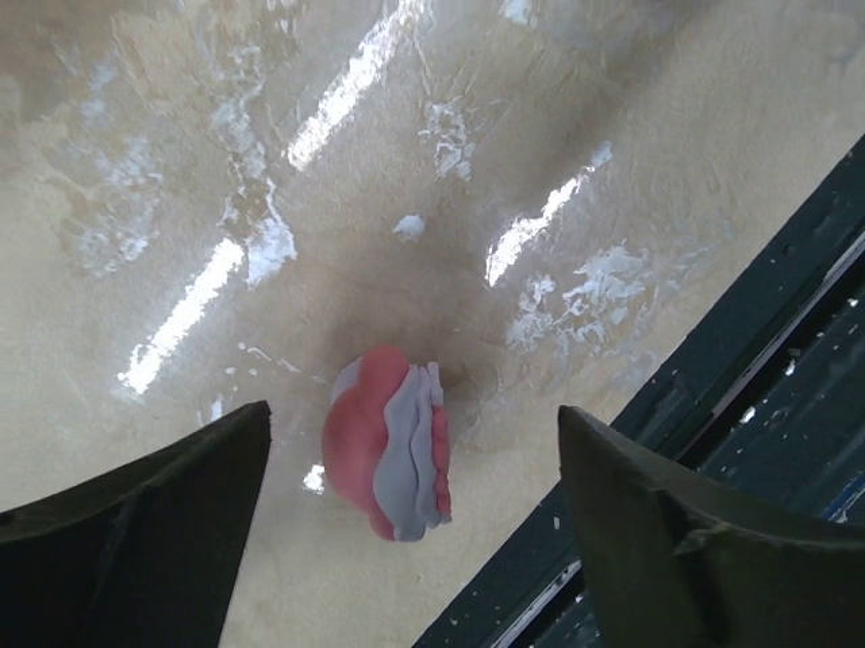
- the pink round figurine length: 5.4 cm
- depth at the pink round figurine: 13.6 cm
- the pink round figurine grip opening: 3.7 cm
